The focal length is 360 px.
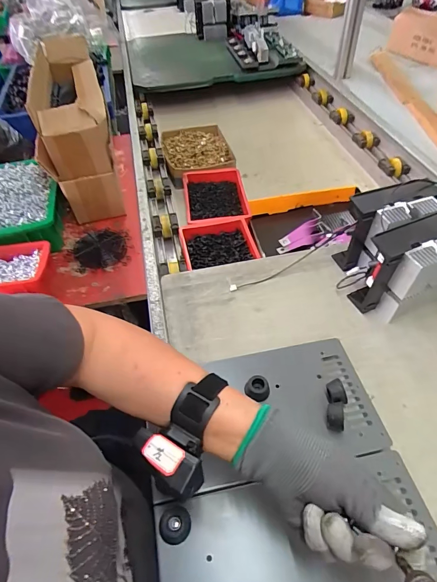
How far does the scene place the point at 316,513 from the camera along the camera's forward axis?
279mm

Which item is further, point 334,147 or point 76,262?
point 334,147

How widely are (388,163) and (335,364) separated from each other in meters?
0.59

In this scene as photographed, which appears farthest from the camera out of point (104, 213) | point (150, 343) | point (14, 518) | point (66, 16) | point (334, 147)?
point (66, 16)

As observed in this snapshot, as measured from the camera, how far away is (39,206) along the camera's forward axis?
2.097 ft

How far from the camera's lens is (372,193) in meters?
0.53

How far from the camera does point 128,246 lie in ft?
2.14

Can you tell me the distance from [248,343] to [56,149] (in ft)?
1.53

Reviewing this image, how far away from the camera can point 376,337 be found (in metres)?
0.51

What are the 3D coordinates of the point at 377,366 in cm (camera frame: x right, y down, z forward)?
(21.2, 10.1, 48.2)

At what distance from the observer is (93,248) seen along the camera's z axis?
637 millimetres

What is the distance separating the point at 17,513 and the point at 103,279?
17.15 inches

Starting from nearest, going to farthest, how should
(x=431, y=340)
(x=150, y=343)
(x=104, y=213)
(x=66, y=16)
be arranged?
(x=150, y=343) < (x=431, y=340) < (x=104, y=213) < (x=66, y=16)

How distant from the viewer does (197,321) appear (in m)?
0.54

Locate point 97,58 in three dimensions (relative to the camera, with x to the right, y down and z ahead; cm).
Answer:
(-36.2, -69.9, 108.5)

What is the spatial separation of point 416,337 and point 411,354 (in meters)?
0.03

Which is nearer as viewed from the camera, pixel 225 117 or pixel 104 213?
pixel 104 213

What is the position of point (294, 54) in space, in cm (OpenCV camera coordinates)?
(24.7, -77.0, 117.5)

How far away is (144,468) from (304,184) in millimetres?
741

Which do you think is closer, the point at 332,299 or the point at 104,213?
the point at 332,299

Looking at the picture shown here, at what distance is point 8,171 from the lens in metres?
0.70

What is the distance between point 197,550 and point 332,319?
1.108 ft

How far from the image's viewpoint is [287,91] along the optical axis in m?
1.21
